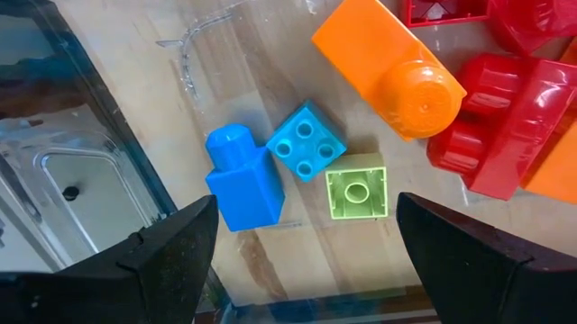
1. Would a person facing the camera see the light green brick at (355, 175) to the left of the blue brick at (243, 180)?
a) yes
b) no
a
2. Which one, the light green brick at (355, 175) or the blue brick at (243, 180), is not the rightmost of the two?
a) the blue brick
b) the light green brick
a
